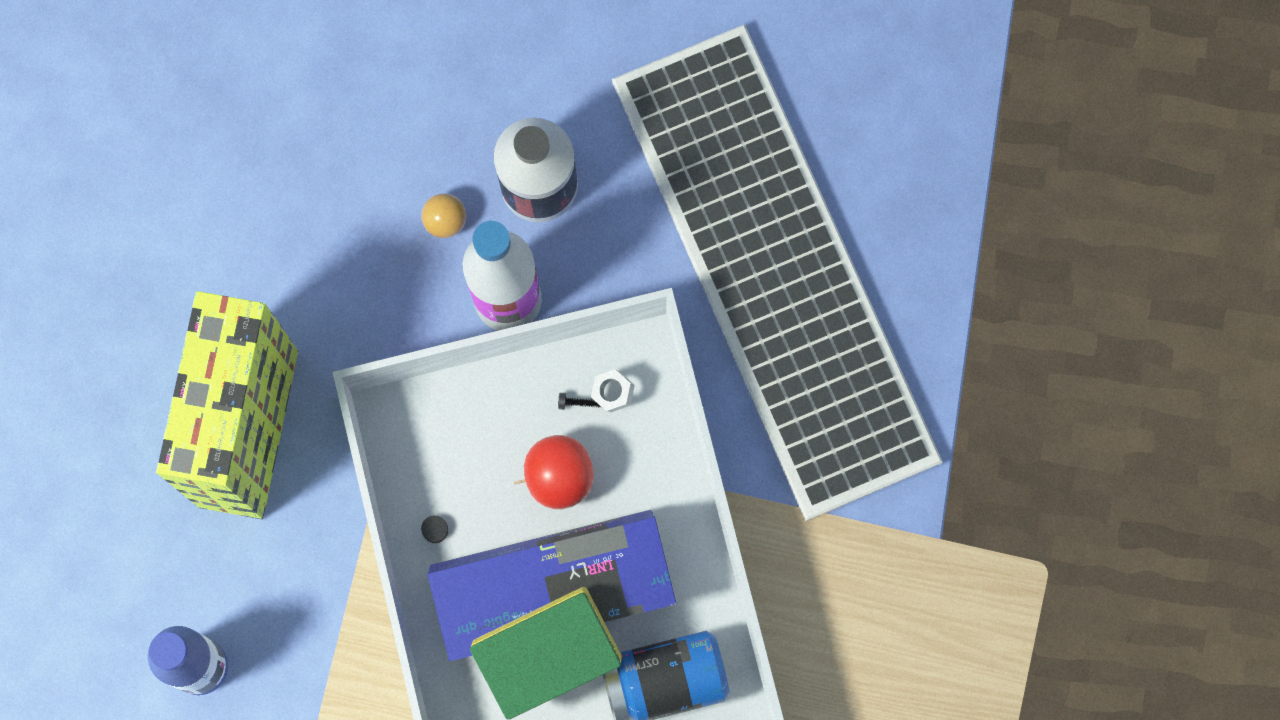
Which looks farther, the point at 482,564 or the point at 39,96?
the point at 39,96

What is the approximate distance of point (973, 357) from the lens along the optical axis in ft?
11.114

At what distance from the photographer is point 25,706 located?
2422 mm

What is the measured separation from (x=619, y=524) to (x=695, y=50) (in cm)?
44.6

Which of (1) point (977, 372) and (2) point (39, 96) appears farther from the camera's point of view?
(1) point (977, 372)

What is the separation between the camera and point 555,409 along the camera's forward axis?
2.461m

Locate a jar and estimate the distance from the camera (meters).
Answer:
[667, 678], 2.353 meters

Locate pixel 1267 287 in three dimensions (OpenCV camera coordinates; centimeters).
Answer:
(76.3, -8.8, 339.9)

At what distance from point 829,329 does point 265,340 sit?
499 millimetres

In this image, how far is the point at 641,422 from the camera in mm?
2458

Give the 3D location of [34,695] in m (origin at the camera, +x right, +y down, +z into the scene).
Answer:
(-0.525, 0.291, 2.424)

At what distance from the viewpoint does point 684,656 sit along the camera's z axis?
2.358m

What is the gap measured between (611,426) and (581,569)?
15.6 centimetres

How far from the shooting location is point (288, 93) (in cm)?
252.4

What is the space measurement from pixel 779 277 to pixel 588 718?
16.59 inches

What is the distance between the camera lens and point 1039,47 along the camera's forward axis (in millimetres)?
3461

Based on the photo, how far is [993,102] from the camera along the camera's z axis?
2.513 m

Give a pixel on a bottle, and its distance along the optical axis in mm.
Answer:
(536,169), 2383 mm
